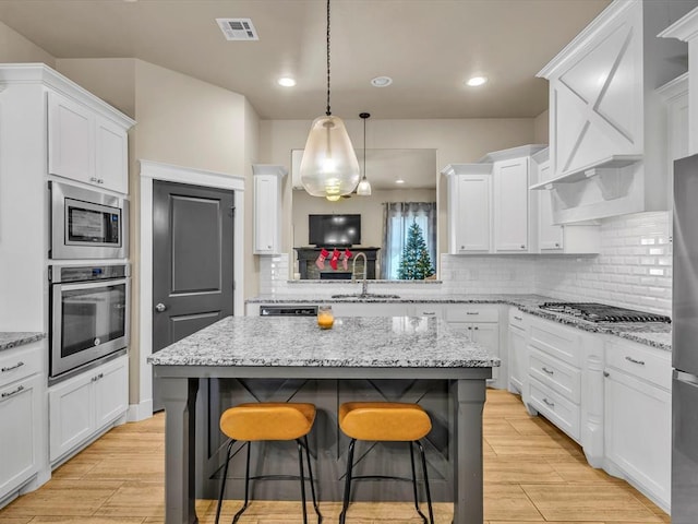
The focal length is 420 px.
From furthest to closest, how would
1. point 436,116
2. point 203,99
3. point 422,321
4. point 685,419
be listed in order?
point 436,116, point 203,99, point 422,321, point 685,419

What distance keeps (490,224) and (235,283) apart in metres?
2.69

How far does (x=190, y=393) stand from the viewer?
6.29 ft

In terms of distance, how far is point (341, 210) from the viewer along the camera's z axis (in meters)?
7.79

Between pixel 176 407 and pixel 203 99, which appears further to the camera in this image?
pixel 203 99

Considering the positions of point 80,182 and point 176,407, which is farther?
point 80,182

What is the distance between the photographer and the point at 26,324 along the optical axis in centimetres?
250

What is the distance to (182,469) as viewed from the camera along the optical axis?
1869 millimetres

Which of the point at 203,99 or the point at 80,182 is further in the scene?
the point at 203,99

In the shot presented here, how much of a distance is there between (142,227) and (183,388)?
2.06 metres

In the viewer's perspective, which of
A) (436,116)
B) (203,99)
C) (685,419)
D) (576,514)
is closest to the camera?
(685,419)

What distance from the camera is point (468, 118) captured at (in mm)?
4871

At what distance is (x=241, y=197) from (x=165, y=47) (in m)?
1.40

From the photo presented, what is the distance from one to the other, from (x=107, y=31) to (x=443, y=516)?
3.79 metres

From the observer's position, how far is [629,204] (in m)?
2.38

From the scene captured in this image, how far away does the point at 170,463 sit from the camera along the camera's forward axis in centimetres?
187

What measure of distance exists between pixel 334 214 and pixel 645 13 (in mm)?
5658

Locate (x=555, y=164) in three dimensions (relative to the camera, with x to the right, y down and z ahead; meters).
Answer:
(1.48, -0.70, 3.04)

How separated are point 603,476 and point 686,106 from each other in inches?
83.1

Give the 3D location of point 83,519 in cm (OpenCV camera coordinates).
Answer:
(-134, 129, 213)

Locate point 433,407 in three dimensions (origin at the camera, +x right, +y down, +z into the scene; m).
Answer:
(0.43, 0.73, 2.14)

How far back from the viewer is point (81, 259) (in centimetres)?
279

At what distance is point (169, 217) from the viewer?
12.0ft
